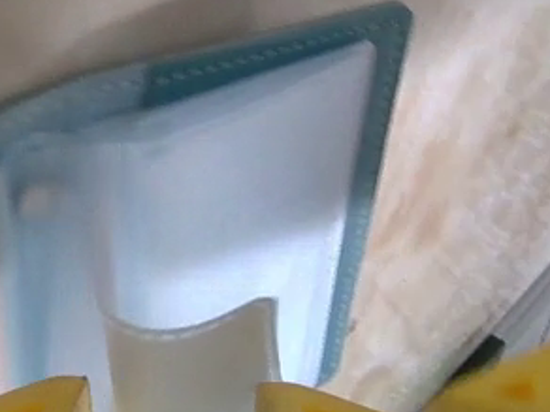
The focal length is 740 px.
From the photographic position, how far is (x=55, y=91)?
0.105 meters

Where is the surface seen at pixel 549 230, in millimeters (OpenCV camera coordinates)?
(173, 14, 503)

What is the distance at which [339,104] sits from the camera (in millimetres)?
137

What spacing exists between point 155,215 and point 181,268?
1.4 cm

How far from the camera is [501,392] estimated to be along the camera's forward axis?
0.124m

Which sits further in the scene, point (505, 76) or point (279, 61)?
point (505, 76)

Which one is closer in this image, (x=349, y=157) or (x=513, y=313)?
(x=349, y=157)

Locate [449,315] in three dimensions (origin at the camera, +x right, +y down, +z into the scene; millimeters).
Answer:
(83, 52, 381)

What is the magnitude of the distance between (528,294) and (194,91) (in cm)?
48.0

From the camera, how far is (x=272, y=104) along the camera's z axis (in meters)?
0.122

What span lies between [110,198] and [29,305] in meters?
0.021

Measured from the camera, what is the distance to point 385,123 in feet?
0.511

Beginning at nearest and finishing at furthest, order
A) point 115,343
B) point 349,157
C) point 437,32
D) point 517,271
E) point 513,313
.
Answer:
1. point 115,343
2. point 349,157
3. point 437,32
4. point 517,271
5. point 513,313

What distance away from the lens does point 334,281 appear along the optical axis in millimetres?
171

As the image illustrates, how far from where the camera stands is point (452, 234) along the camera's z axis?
32.2 cm

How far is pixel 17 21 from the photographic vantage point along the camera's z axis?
0.094 m

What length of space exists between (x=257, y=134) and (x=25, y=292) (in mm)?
44

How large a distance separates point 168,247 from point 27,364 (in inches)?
1.14

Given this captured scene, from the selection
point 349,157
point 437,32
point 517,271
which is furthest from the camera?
point 517,271

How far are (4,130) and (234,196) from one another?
4.1cm

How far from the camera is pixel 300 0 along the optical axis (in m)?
0.148

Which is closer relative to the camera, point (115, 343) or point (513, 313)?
point (115, 343)

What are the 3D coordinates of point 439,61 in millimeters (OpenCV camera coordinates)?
(48, -43, 223)
